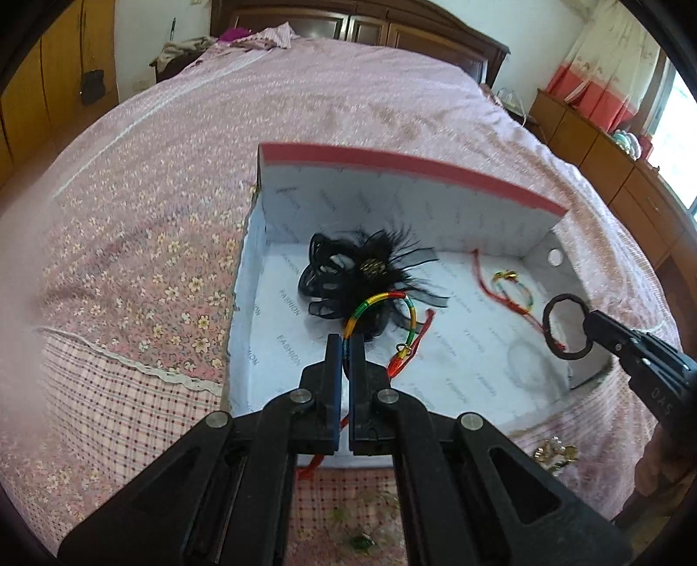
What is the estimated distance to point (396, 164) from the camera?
6.34 inches

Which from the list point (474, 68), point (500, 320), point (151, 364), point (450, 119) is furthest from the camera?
point (474, 68)

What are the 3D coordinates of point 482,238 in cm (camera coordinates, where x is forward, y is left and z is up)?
(22.5, -12.9, 3.8)

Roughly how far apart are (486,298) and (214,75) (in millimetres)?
903

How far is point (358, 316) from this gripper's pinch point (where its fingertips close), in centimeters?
1.9

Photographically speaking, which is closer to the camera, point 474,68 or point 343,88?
point 343,88

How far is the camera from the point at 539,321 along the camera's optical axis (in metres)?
0.202

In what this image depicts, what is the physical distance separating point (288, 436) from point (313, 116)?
443mm

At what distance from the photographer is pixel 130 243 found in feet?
0.566

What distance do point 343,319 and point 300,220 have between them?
3.15 inches

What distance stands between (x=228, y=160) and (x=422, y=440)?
1.022 ft

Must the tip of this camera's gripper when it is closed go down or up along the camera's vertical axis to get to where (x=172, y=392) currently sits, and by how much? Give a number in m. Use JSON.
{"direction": "down", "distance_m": 0.033}

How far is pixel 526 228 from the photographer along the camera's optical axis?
0.211 metres

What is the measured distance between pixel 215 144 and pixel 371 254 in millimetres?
272

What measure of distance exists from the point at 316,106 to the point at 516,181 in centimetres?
39.5

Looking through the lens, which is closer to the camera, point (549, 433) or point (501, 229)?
point (549, 433)

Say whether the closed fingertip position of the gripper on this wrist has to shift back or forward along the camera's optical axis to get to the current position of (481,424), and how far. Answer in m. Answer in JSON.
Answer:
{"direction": "back", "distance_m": 0.069}

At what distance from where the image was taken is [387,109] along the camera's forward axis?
1.473 ft

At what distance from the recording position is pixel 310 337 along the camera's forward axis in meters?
0.165

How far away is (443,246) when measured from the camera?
23.2cm

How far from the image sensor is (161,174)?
23.6cm

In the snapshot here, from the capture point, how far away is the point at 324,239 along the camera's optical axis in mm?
158

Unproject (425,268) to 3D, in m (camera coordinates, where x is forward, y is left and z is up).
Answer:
(0.218, -0.068, 0.009)

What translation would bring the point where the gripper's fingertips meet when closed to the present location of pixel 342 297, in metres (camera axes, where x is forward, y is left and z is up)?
(0.026, 0.001, 0.024)

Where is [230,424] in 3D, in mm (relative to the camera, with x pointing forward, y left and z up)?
(63, 32, -41)

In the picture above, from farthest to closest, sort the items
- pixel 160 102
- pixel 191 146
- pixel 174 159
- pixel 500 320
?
1. pixel 160 102
2. pixel 191 146
3. pixel 174 159
4. pixel 500 320
